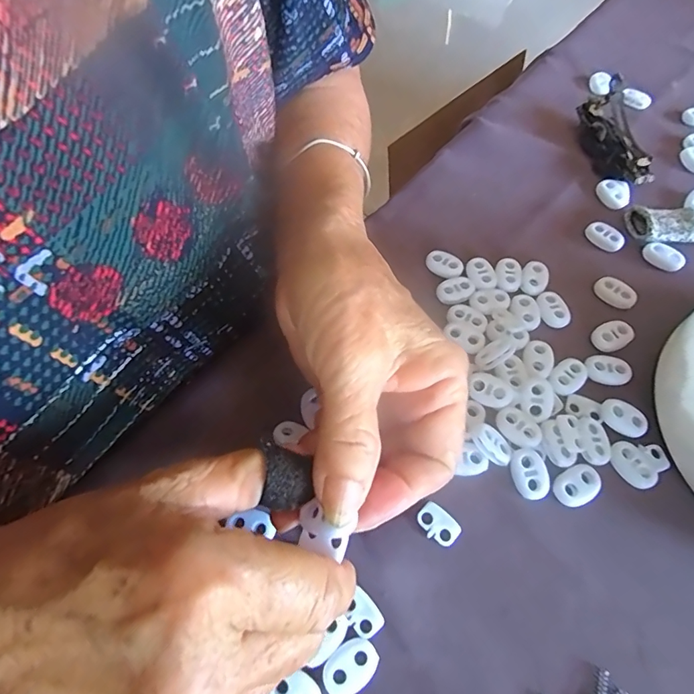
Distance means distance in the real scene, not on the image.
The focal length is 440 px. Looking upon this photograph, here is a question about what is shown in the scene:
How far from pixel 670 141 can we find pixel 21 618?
43.2 cm

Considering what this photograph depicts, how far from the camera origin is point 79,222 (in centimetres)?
14.9

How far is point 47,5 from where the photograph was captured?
0.408ft

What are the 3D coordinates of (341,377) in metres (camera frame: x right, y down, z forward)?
(-0.002, 0.010, 0.148)

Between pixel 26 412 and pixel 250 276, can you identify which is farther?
pixel 250 276

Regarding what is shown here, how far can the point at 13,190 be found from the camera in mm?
131

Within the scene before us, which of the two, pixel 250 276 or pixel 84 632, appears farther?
pixel 250 276

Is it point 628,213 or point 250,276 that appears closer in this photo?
point 250,276

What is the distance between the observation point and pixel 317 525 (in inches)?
6.13

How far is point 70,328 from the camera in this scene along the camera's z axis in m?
0.170

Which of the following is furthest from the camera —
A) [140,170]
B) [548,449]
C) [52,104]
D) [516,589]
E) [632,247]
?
[632,247]

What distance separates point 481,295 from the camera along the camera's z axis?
0.821 feet

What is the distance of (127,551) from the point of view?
117 millimetres

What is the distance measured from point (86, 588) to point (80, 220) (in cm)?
11.3

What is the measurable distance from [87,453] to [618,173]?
0.351 meters

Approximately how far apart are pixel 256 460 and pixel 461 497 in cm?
10.4

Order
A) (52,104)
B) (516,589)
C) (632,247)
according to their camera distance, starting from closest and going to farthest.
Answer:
1. (52,104)
2. (516,589)
3. (632,247)

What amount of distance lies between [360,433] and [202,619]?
0.221 ft

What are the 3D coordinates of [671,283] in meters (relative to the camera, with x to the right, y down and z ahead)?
(0.190, -0.038, 0.258)

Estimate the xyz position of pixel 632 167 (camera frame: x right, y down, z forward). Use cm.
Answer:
(18.4, -11.5, 28.3)

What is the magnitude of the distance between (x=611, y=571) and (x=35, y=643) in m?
0.208

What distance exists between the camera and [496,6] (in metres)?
1.369

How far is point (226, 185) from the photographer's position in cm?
18.8
